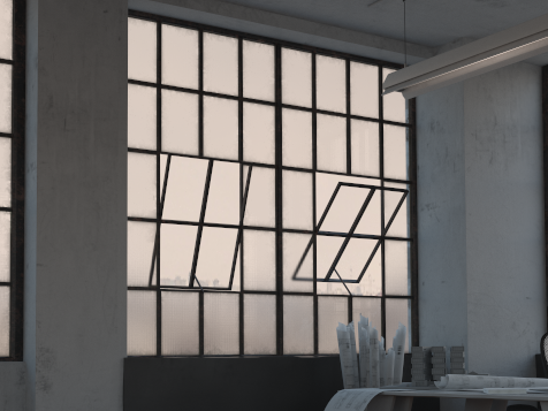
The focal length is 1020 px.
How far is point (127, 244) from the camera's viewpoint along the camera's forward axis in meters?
6.42

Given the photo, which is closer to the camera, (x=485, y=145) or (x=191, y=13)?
(x=191, y=13)

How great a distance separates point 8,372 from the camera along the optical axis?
6.13 meters

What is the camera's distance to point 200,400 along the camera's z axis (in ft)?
21.4

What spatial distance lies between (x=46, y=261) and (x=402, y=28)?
10.1 feet

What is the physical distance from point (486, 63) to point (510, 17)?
4.33ft

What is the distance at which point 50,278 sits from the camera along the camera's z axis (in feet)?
20.2

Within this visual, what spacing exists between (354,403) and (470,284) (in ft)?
6.61

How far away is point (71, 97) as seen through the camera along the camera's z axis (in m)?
6.38

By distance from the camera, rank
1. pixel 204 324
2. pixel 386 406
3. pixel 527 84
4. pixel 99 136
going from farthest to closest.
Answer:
pixel 527 84 > pixel 204 324 > pixel 99 136 > pixel 386 406

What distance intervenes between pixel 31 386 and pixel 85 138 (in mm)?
1519

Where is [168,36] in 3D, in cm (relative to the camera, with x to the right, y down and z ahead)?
(-69, -112, 706)

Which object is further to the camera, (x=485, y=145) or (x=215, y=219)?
(x=485, y=145)

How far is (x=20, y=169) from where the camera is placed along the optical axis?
6387 mm

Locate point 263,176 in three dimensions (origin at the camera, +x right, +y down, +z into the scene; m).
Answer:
(-0.07, -0.20, 7.29)

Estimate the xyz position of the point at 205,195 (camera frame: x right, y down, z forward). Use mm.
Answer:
(-454, -65, 6950)

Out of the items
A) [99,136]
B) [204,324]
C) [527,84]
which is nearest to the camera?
[99,136]

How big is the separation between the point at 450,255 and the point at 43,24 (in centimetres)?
326

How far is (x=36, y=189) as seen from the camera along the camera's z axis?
6.20m

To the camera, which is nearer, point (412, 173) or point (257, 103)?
point (257, 103)

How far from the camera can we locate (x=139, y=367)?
6.35m

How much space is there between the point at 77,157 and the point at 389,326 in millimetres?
2739

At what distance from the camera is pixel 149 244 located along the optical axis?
6.78 meters
